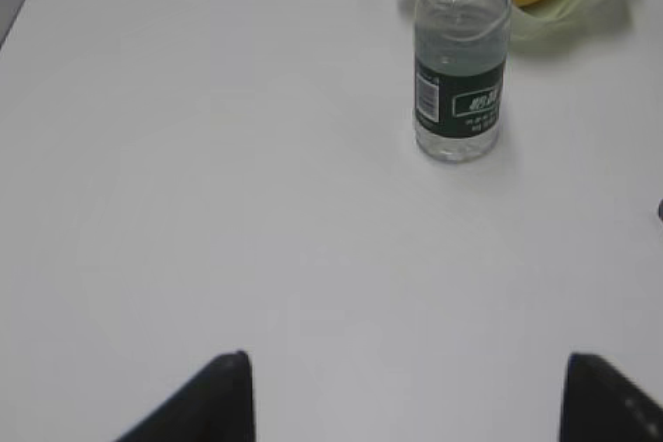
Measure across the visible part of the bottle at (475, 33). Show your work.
True size ≈ 5.6 cm
Opposite edges: (415, 33), (509, 34)
Size in the image = √((509 − 415)² + (34 − 33)²) = 94 px
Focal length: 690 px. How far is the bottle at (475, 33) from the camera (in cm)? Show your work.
Depth = focal length × true size ÷ size in the image = 690 × 5.6 ÷ 94 = 41.1 cm
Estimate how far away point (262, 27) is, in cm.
58.2
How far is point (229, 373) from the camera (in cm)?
10.6
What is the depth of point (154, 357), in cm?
38.8
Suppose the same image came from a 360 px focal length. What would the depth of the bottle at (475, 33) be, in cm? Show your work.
Depth = focal length × true size ÷ size in the image = 360 × 5.6 ÷ 94 = 21.4 cm
